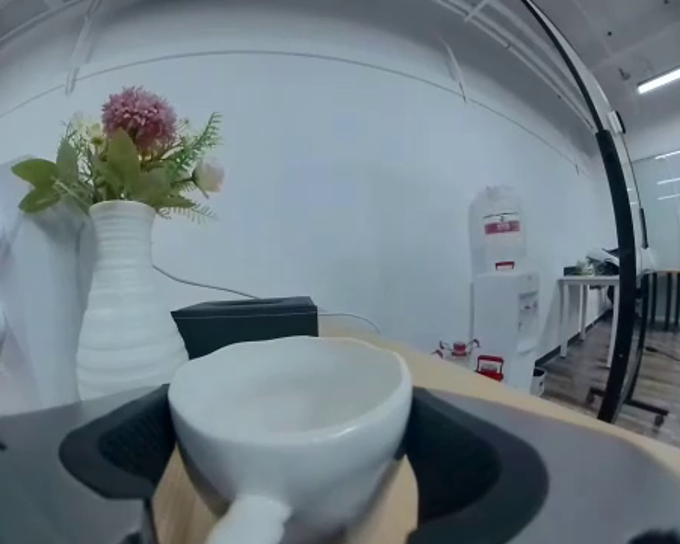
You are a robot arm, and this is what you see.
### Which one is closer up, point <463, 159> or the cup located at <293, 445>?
the cup located at <293, 445>

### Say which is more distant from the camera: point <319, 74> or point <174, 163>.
point <319, 74>

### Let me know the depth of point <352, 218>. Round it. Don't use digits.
one hundred eight centimetres

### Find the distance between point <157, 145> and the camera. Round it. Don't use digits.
fourteen centimetres

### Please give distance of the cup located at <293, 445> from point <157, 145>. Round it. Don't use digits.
twenty-three centimetres

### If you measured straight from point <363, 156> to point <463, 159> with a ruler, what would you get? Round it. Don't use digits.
seventy-eight centimetres

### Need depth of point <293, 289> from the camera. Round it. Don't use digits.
ninety-six centimetres

